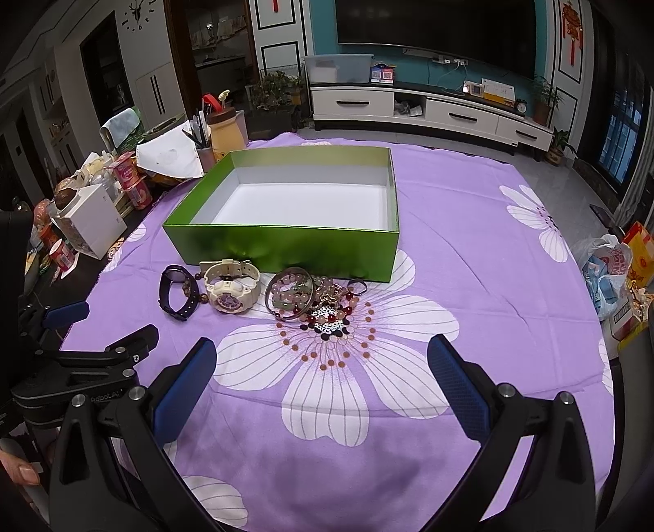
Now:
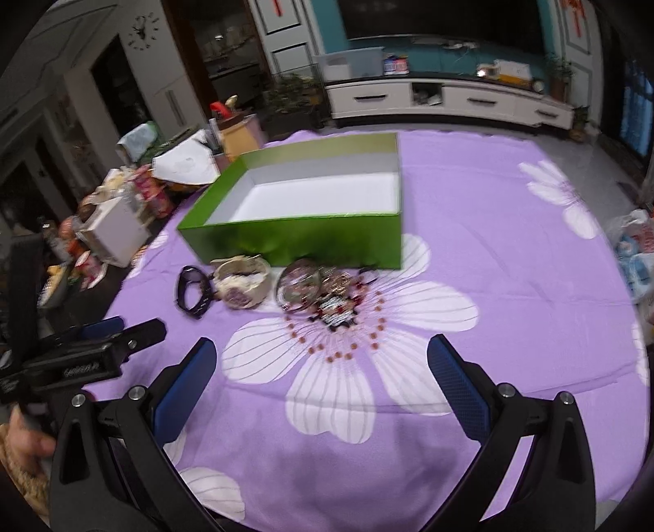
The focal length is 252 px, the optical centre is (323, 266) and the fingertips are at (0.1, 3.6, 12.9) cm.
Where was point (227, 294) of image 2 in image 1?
[218, 299]
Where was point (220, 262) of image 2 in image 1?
[208, 264]
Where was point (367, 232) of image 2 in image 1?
[357, 244]
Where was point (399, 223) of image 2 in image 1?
[396, 240]
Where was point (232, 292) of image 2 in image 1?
[223, 297]
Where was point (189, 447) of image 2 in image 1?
[182, 456]
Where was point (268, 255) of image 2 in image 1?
[257, 260]
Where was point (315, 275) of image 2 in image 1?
[307, 284]
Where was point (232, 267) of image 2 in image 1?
[221, 270]
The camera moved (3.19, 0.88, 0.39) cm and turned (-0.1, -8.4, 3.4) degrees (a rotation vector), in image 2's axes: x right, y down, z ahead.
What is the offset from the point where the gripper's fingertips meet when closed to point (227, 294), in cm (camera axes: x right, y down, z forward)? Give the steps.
Match in image 1: (218, 299)
Lens distortion: small
With the camera's turn undone = (218, 299) rotated by (0.1, 8.4, -3.4) degrees = (261, 302)
Parallax in x = 261 − 227 = 34 px
Pixels from centre = 261 − 323 = -62 px
Depth = (focal length × move right − pixels from centre × move ahead) ÷ parallax = (252 × 3.19 − (-62) × 0.39) ÷ 34 = (803.88 − (-24.18)) ÷ 34 = 828.06 ÷ 34 = 24.4 cm
Right of the camera ≈ -9.8 cm
Down from the camera ≈ 2.9 cm
Offset = (right, down, depth) − fingertips = (-9.8, 2.9, 24.4) − (0.1, 3.6, 12.9) = (-9.9, -0.7, 11.5) cm
Is that point where the fingertips would close? no
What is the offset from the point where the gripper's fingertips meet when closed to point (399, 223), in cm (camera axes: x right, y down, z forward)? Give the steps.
Match in image 1: (396, 240)
Lens distortion: small
With the camera's turn undone = (396, 240) rotated by (0.1, 8.4, -3.4) degrees = (436, 232)
Parallax in x = 436 − 399 = 37 px
Pixels from centre = 436 − 323 = 113 px
Depth = (focal length × move right − pixels from centre × move ahead) ÷ parallax = (252 × 3.19 − 113 × 0.39) ÷ 37 = (803.88 − 44.07) ÷ 37 = 759.81 ÷ 37 = 20.5 cm
Right of the camera ≈ 6.5 cm
Down from the camera ≈ -3.6 cm
Offset = (right, down, depth) − fingertips = (6.5, -3.6, 20.5) − (0.1, 3.6, 12.9) = (6.4, -7.2, 7.6) cm
Is that point where the fingertips would close? no
